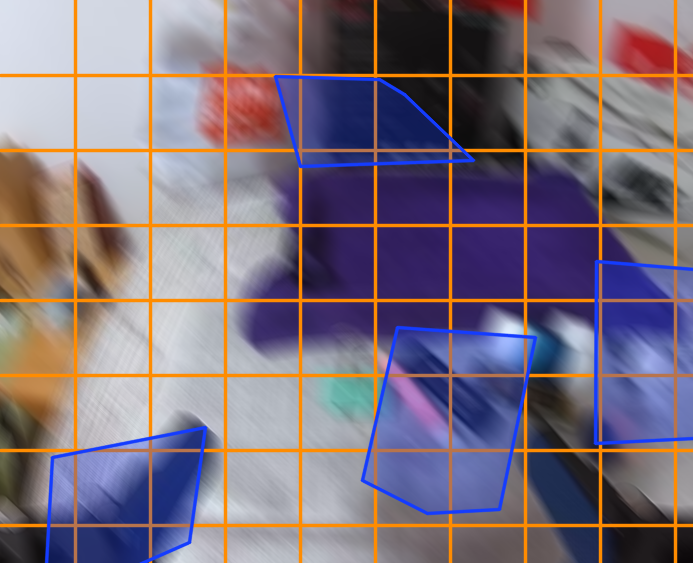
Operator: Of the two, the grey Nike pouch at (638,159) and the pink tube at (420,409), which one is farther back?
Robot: grey Nike pouch
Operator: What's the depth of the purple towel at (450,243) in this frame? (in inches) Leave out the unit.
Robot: 14
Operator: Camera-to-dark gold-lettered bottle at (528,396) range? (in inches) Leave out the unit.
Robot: 9
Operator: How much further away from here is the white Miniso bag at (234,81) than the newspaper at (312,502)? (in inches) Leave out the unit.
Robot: 6
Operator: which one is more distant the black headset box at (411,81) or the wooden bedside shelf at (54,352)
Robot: wooden bedside shelf
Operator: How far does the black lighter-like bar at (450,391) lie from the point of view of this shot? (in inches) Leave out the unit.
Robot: 9
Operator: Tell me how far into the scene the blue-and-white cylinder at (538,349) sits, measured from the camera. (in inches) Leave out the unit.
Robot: 9
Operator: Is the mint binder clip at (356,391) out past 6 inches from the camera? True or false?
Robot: True
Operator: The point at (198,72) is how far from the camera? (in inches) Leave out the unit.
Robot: 14
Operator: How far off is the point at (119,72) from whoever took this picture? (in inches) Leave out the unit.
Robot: 19
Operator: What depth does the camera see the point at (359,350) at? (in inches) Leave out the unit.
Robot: 11
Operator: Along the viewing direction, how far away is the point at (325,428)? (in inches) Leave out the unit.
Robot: 9
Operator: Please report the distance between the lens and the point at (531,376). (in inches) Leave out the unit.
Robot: 9
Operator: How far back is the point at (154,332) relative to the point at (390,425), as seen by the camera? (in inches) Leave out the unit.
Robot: 3
